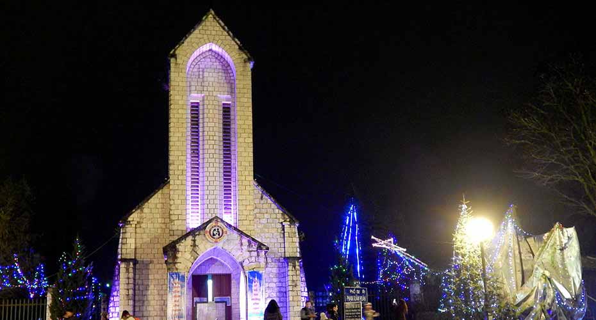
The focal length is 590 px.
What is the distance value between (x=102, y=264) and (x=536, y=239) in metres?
39.9

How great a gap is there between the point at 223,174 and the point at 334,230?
4378 centimetres

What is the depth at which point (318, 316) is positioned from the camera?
2594 cm

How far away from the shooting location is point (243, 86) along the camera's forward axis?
83.7 feet

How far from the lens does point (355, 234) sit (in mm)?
50906

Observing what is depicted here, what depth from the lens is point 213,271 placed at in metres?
24.1

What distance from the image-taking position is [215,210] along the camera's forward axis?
2420 centimetres

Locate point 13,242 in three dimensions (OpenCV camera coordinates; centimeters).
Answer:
(-1640, 474, 3403)

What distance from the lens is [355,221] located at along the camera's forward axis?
171 feet

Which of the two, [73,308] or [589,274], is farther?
[589,274]

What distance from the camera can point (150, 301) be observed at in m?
23.0

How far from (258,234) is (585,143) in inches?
555

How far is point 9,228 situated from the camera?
3453 cm

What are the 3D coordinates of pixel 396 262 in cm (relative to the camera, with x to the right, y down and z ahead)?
(661, 691, 3972)

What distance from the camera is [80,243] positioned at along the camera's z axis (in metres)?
24.0

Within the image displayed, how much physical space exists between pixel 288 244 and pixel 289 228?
0.65 metres

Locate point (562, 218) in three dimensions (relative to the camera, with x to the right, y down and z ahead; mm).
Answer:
(16213, 3596, 36250)

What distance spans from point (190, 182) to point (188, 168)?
597 mm

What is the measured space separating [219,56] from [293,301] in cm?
1096

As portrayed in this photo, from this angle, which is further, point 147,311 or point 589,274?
point 589,274
